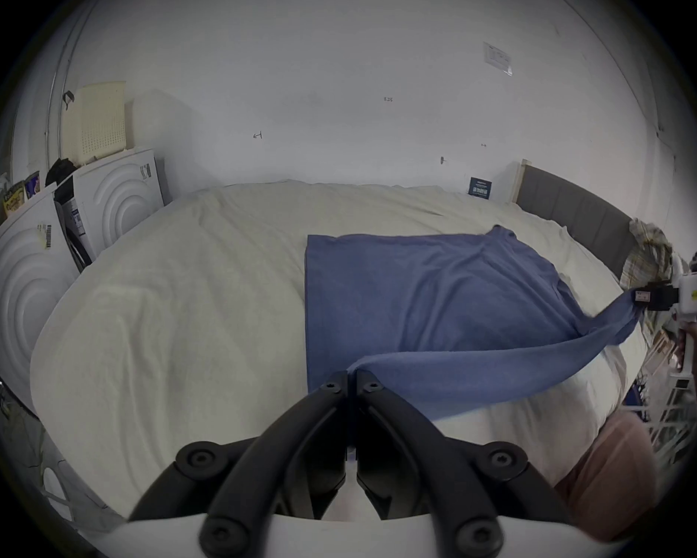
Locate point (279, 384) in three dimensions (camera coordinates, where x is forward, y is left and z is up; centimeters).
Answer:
(20.2, 7.4, -11.4)

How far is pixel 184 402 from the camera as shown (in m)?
0.163

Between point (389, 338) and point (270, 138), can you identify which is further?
point (270, 138)

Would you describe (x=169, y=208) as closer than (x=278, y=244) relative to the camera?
No

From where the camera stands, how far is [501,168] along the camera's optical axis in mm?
994

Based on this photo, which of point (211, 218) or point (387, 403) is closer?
point (387, 403)

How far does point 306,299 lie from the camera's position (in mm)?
299

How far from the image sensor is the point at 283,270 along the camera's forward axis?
13.65 inches

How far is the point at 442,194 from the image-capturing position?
924 mm

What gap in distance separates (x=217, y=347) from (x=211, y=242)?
0.286m

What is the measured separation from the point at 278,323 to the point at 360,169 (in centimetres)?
97.6

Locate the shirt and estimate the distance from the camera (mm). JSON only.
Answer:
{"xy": [415, 295], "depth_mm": 323}

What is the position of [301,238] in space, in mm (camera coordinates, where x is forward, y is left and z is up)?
(440, 100, 87)

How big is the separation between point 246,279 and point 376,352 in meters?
0.235

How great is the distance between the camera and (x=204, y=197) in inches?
28.94

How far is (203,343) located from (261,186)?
82.6 centimetres

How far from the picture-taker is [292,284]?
0.321 metres

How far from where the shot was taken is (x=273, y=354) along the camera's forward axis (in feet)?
0.750
